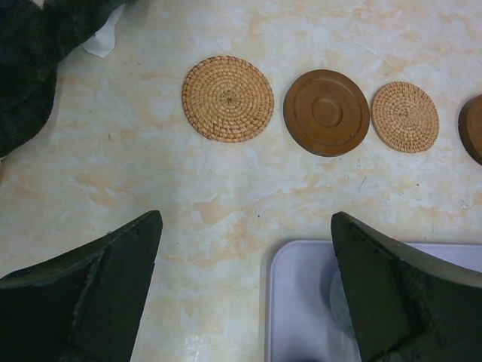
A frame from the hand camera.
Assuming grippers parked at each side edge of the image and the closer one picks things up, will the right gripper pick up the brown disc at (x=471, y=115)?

yes

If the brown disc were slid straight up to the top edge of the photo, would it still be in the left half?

no

